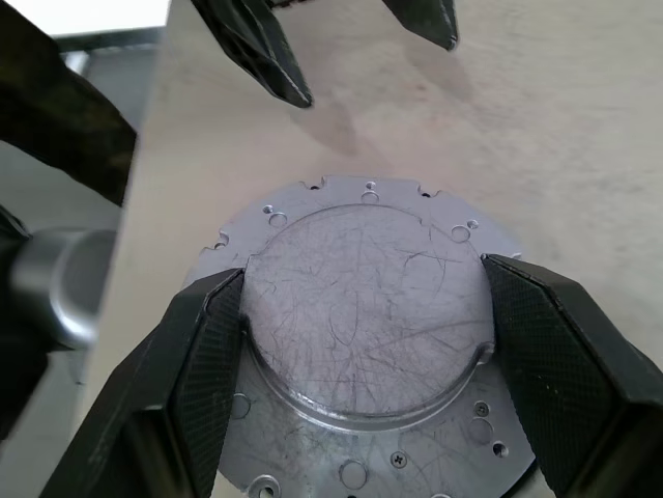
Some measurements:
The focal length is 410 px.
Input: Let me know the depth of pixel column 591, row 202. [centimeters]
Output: Approximately 16.2 cm.
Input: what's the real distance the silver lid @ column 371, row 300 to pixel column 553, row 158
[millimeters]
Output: Around 131 mm, point to point.
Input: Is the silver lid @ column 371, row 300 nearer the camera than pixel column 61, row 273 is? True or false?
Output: True.
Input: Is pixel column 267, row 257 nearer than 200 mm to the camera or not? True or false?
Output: True.
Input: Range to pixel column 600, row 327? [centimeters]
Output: Approximately 6.5 cm.
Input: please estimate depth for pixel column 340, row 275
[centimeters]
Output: Approximately 9.9 cm.
